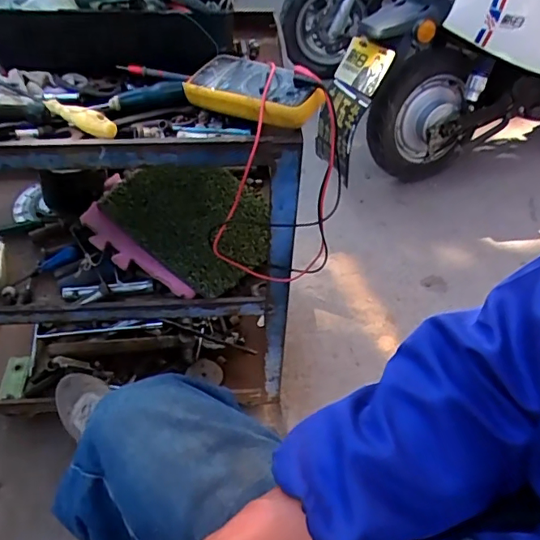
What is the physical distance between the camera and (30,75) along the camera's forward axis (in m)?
0.65

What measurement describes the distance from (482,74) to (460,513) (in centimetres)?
130.7

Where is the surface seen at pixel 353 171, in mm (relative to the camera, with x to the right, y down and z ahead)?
(241, -286, 1498)

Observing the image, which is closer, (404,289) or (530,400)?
(530,400)

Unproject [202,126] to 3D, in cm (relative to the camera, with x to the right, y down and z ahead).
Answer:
(-8.8, -18.5, 67.0)

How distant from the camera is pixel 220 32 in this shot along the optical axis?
2.411 ft

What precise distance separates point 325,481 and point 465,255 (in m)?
1.19

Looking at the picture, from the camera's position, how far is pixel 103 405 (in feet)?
1.52

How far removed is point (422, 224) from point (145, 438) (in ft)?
4.03

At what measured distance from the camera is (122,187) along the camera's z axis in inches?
36.00

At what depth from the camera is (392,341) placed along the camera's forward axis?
1234 mm

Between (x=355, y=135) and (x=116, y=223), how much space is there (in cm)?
77.7

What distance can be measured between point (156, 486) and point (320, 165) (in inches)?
56.48

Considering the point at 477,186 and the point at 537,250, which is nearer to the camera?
the point at 537,250

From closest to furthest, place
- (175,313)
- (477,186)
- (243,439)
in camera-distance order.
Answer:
(243,439), (175,313), (477,186)

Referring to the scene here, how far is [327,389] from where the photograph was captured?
116.9cm

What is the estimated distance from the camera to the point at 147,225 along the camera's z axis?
87.4 cm

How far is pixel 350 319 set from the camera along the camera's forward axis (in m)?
1.28

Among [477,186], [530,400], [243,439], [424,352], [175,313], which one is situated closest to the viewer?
[530,400]

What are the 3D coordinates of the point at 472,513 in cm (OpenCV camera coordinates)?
(14.1, 17.0, 36.0)

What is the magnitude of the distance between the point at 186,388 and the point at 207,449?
0.252 feet

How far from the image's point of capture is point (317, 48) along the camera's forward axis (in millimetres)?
1995

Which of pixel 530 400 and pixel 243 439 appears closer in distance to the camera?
pixel 530 400
